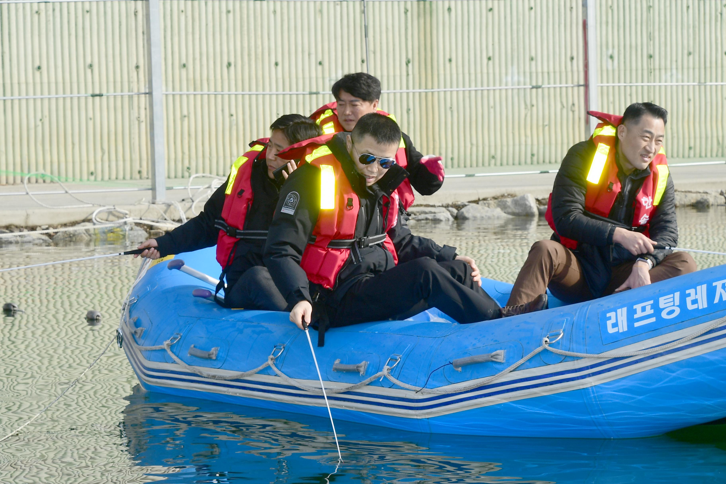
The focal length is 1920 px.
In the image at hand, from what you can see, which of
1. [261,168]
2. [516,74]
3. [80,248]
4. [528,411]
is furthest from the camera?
[516,74]

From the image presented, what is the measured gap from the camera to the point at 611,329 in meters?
5.98

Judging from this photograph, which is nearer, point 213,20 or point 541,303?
point 541,303

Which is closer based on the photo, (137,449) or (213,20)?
(137,449)

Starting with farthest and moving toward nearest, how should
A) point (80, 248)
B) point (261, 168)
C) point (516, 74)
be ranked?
point (516, 74), point (80, 248), point (261, 168)

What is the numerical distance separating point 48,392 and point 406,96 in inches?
505

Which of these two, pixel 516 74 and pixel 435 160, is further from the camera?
pixel 516 74

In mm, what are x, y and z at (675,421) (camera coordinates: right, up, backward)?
(995, -571, -6121)

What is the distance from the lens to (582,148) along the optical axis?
299 inches

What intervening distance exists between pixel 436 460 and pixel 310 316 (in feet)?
2.05

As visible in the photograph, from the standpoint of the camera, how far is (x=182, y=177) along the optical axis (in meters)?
19.4

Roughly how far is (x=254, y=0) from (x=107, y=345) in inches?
422

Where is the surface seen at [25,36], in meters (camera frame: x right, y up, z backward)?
(-3.23, 1.96, -18.33)

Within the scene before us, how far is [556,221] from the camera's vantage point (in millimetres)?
7512

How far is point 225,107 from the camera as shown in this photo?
19.3 meters

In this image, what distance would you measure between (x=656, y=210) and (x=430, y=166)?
98 centimetres

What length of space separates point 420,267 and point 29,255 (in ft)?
24.8

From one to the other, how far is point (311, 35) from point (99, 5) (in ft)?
7.72

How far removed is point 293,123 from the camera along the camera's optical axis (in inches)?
289

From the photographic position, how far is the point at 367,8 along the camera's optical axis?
789 inches

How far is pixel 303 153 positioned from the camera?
275 inches

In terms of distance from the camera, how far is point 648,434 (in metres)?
6.35

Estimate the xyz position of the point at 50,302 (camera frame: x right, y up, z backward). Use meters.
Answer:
(-1.77, -0.34, -10.88)
